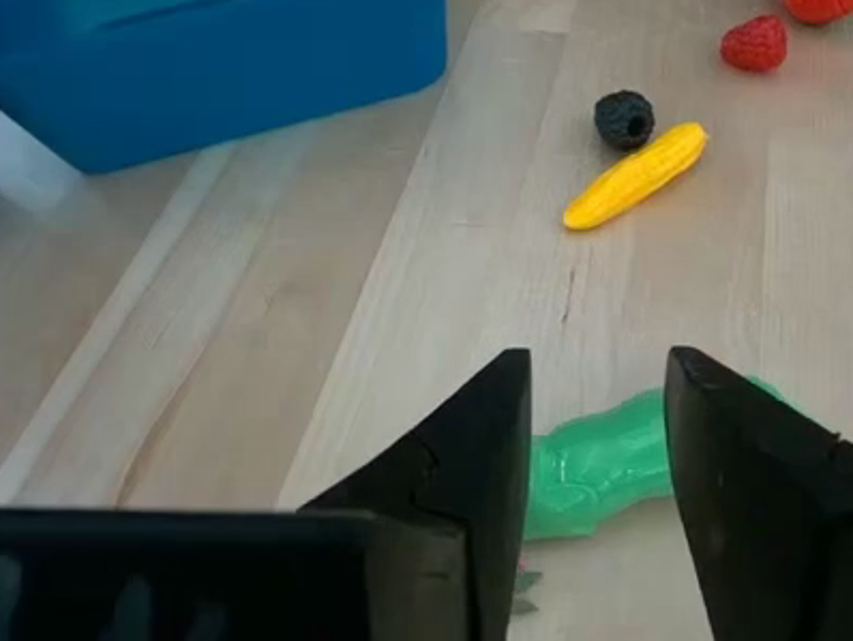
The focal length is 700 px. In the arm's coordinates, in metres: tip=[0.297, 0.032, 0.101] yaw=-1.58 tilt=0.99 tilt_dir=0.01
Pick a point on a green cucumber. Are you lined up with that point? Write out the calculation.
Green cucumber: pixel (609, 470)
Spot straight below the gripper: (574, 557)
Error right in the image ~ 0.009 m
Error up in the image ~ 0.016 m
Image right, in the arm's axes = (cos(yaw), sin(yaw)) = (cos(-1.58), sin(-1.58)) = (-0.009, -1.000)
Image up, in the arm's axes = (-sin(yaw), cos(yaw)) = (1.000, -0.009)
Move = error right * image right + error up * image up = 0.009 * (-0.009, -1.000) + 0.016 * (1.000, -0.009) = (0.016, -0.009) m
Goal = tip + move = (0.297, 0.032) + (0.016, -0.009) = (0.313, 0.023) m
Distance to move = sqrt(0.016**2 + (-0.009)**2) = 0.018 m
Lined up (within 0.02 m)? 0.018 < 0.02, so yes
